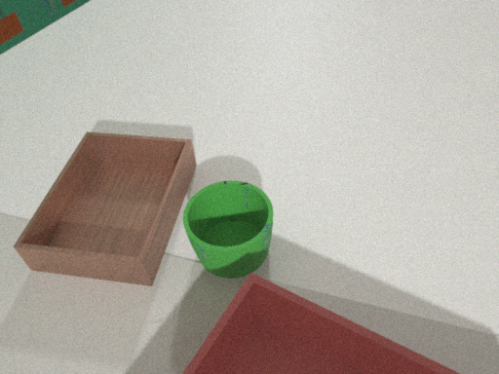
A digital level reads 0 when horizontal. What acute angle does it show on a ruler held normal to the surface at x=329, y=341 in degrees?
0

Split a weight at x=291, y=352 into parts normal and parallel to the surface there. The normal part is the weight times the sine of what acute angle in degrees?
90

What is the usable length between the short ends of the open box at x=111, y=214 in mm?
105

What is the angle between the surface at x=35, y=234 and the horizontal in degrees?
90

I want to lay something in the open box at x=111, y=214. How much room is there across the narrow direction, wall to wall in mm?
80

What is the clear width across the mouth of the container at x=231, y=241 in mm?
50

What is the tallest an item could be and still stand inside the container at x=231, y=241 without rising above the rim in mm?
34

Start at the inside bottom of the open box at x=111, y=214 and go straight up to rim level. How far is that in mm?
24

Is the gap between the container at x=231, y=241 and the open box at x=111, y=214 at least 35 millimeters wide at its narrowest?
no

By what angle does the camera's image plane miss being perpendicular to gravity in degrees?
43

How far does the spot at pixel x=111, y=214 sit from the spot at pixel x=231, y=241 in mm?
93

